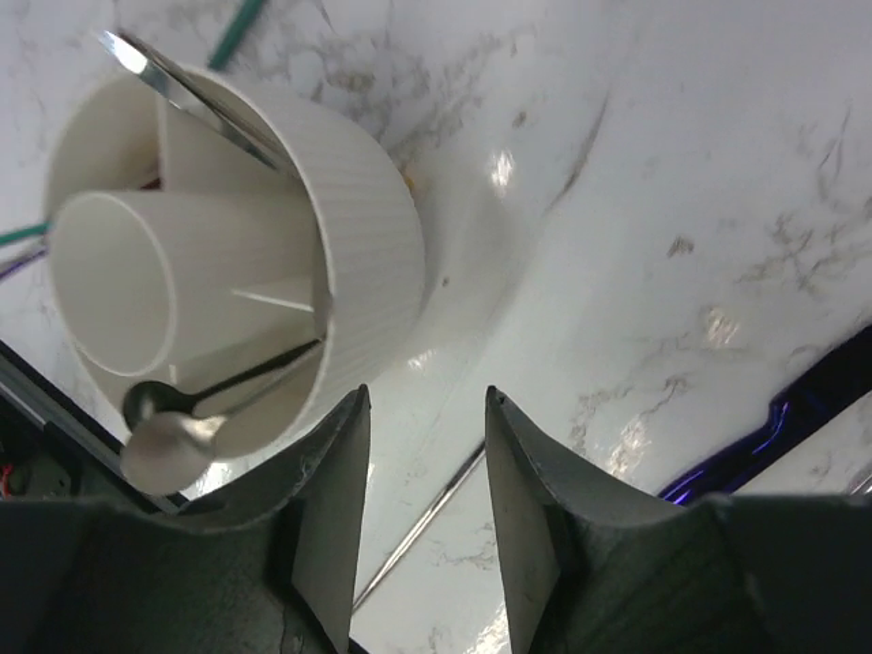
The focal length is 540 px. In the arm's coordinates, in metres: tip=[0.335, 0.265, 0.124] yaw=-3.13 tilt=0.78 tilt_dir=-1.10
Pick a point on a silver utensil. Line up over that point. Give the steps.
Silver utensil: pixel (168, 453)
Spot straight below the gripper: (522, 333)
Error right in the image ≈ -0.103 m
Error up in the image ≈ -0.033 m
Image right, in the arm's axes = (cos(yaw), sin(yaw)) = (cos(-3.13), sin(-3.13)) = (-1.000, -0.012)
Image up, in the arm's axes = (-sin(yaw), cos(yaw)) = (0.012, -1.000)
Move = error right × image right + error up × image up = -0.103 × (-1.000, -0.012) + (-0.033) × (0.012, -1.000) = (0.103, 0.034) m
New position = tip + move = (0.335, 0.265) + (0.103, 0.034) = (0.438, 0.299) m
Length of the move = √(0.103² + 0.034²) = 0.108 m
Already lined up (within 0.02 m)? 0.108 ≥ 0.02, so no
